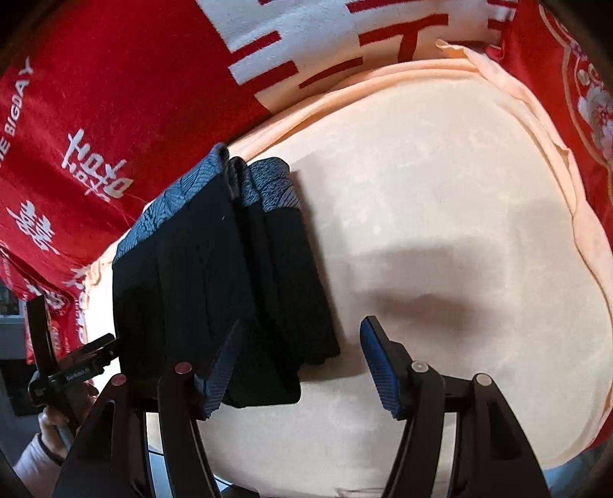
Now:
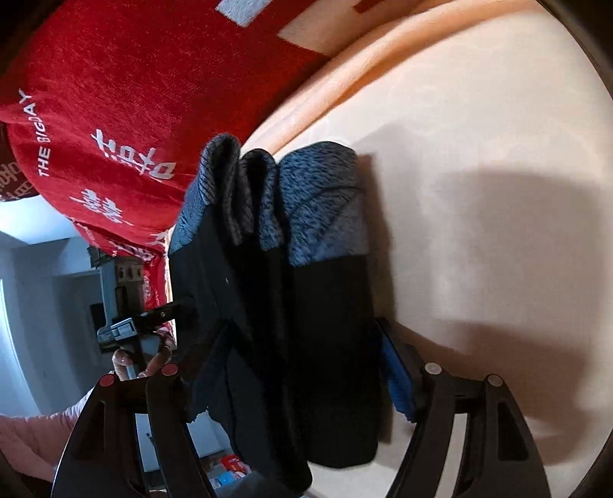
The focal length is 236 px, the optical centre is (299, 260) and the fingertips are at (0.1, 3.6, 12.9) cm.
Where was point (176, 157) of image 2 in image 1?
[137, 174]
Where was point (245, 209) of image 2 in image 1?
[234, 184]
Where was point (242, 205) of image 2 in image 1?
[233, 181]
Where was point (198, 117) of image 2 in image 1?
[176, 136]
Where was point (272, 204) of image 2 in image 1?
[250, 183]
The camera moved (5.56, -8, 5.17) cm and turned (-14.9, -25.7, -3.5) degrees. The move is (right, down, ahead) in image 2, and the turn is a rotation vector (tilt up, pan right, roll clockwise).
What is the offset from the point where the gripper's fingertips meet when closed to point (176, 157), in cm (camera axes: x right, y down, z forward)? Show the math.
Match in image 1: (137, 174)
Lens distortion: too large to triangulate
Depth by eye: about 24.9 cm
Right of the camera: about -15.7 cm
Down from the camera: about -13.2 cm
Offset = (right, down, depth) - fingertips = (-15.7, -13.2, 24.9) - (0.1, 3.6, 12.9) = (-15.8, -16.8, 12.0) cm
Is that point where the fingertips would close? no
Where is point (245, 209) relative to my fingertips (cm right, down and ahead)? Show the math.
Match in image 1: (234, 184)
Lens distortion: small
With the camera's turn undone = (234, 184) rotated by (14.9, 25.7, 3.5) degrees = (348, 109)
Disparity in x = 348 - 245 = 103 px
Pixels from centre = 348 - 299 = 49 px
Depth = (focal length * move right - pixels from centre * move ahead) / disparity = (236 * 5.56 - 49 * 5.17) / 103 = (1312.16 - 253.33) / 103 = 1058.83 / 103 = 10.3 cm
Right of the camera: about -2.5 cm
Down from the camera: about -2.3 cm
Offset = (right, down, depth) - fingertips = (-2.5, -2.3, 10.3) - (0.1, 3.6, 12.9) = (-2.6, -5.9, -2.6) cm
Is that point where the fingertips would close? no
